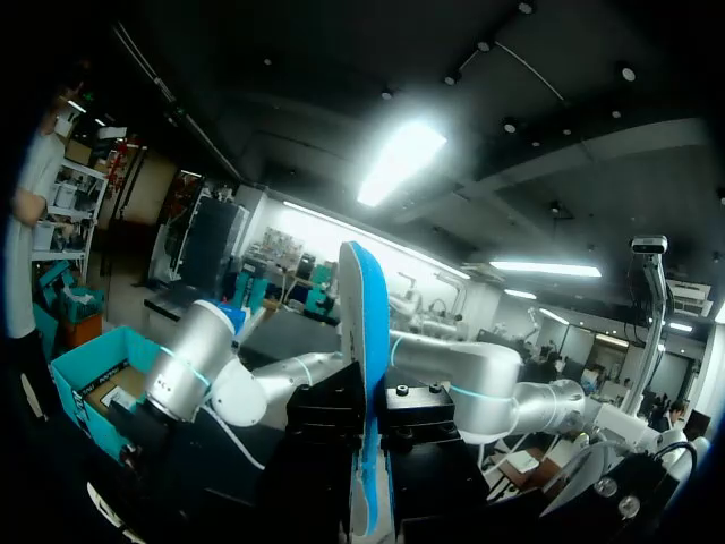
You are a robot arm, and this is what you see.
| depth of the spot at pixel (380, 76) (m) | 1.71 |
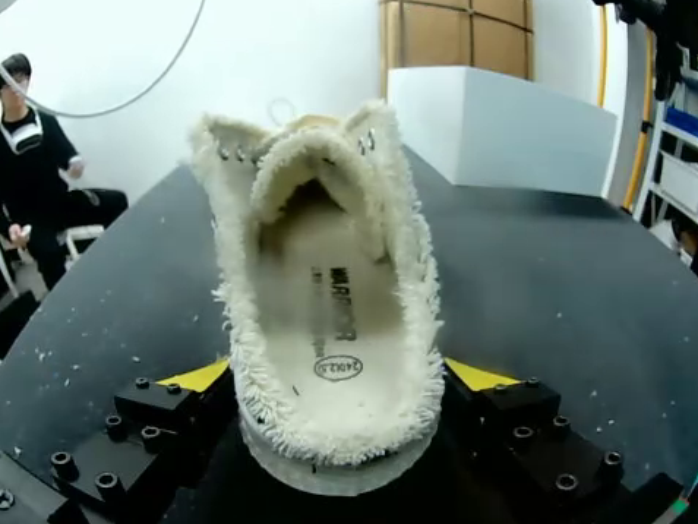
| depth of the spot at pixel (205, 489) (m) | 0.08 |
